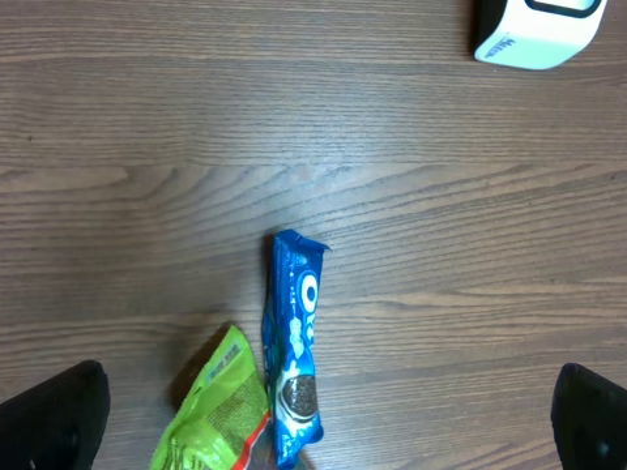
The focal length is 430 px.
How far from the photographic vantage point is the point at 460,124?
397mm

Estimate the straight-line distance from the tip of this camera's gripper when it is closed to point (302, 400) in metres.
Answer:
0.256

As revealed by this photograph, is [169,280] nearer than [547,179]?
Yes

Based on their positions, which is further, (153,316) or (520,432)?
(520,432)

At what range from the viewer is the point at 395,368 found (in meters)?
0.398

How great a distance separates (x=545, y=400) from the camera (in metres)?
0.077

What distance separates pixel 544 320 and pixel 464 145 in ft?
0.651

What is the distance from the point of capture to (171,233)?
35.3 cm

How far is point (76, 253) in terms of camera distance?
1.118ft

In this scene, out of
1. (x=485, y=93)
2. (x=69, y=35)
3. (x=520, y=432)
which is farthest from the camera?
(x=520, y=432)

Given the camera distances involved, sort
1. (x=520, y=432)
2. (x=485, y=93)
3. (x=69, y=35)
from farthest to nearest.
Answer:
(x=520, y=432), (x=485, y=93), (x=69, y=35)

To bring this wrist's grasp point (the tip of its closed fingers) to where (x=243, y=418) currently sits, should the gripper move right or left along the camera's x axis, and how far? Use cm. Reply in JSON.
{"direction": "left", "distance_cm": 5.6}

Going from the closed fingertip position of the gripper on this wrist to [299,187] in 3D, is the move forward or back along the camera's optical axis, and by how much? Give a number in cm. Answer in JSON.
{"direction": "forward", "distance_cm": 27.6}

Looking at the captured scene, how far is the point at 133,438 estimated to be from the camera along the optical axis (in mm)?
355

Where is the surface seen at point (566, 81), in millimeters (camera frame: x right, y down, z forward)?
(255, -155, 416)

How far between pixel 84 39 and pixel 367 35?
23.2cm

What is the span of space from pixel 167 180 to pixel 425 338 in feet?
0.895

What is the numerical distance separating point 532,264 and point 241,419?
0.313m

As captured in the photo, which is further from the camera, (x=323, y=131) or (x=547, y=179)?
(x=547, y=179)

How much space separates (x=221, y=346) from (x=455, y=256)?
0.229 metres

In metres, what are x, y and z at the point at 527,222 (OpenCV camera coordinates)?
(0.214, -0.012, 0.416)

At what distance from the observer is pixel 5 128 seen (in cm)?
32.7

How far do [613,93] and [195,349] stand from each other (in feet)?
1.586

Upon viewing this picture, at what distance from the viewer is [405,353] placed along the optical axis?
1.310ft

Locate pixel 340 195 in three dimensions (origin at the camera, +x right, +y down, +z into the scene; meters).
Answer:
(0.024, -0.035, 0.379)

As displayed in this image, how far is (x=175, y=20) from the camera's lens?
0.345 metres

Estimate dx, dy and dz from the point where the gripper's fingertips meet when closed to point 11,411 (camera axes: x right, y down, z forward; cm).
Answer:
(-5.1, -0.5, -2.6)
